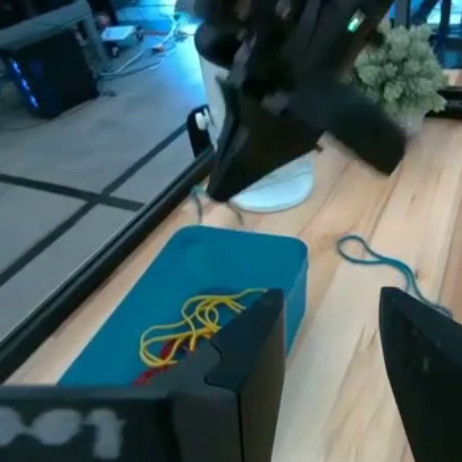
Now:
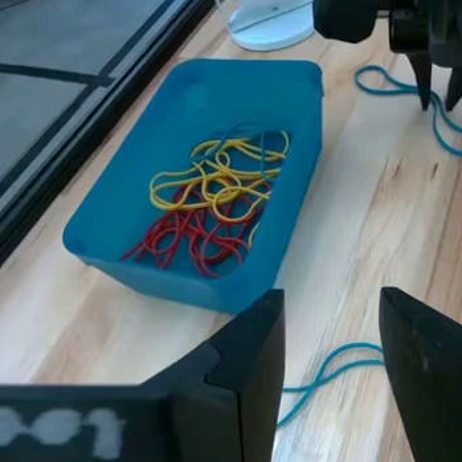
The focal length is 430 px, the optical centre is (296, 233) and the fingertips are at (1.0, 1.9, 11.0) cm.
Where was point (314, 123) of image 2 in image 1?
[299, 286]
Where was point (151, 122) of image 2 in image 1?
[151, 278]
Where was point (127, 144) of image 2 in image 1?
[126, 302]
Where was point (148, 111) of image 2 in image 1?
[149, 271]
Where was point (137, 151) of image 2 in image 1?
[133, 305]
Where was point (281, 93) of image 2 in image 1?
[270, 261]
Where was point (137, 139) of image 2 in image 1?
[134, 296]
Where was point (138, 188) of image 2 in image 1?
[130, 338]
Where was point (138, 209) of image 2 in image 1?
[128, 357]
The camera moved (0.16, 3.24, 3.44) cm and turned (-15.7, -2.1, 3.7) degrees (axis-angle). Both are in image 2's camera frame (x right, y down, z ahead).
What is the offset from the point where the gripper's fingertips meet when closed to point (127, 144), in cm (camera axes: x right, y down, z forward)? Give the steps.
Same point in image 1: (126, 302)
Lens distortion: small
Corrected for the turn = (126, 302) rotated by (15.7, 2.1, -3.7) degrees = (146, 193)
Disparity in y = 193 - 144 = 49 px
Pixels from centre = 193 - 233 = -40 px
Depth = (focal length * move down - pixels from centre * move ahead) / disparity = (430 * 3.24 - (-40) * 3.44) / 49 = (1393.2 - (-137.6)) / 49 = 1530.8 / 49 = 31.2 cm
Right of the camera = (x - centre x) * depth / focal length = (127 - 296) * 31.2 / 430 = -12.3 cm
Down from the camera = (y - centre y) * depth / focal length = (144 - 233) * 31.2 / 430 = -6.5 cm
From the fingertips = (right, down, depth) - fingertips = (-12.3, -6.5, 31.2) - (1.0, 1.9, 11.0) = (-13.3, -8.4, 20.2) cm
Between the fingers? no
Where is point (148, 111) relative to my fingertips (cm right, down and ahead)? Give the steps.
Same point in image 1: (149, 271)
Lens distortion: small
Corrected for the turn = (149, 271) rotated by (15.7, 2.1, -3.7) degrees = (164, 161)
Disparity in y = 161 - 111 = 50 px
Pixels from centre = 161 - 233 = -72 px
Depth = (focal length * move down - pixels from centre * move ahead) / disparity = (430 * 3.24 - (-72) * 3.44) / 50 = (1393.2 - (-247.68)) / 50 = 1640.88 / 50 = 32.8 cm
Right of the camera = (x - centre x) * depth / focal length = (148 - 296) * 32.8 / 430 = -11.3 cm
Down from the camera = (y - centre y) * depth / focal length = (111 - 233) * 32.8 / 430 = -9.3 cm
From the fingertips = (right, down, depth) - fingertips = (-11.3, -9.3, 32.8) - (1.0, 1.9, 11.0) = (-12.3, -11.2, 21.8) cm
Between the fingers? no
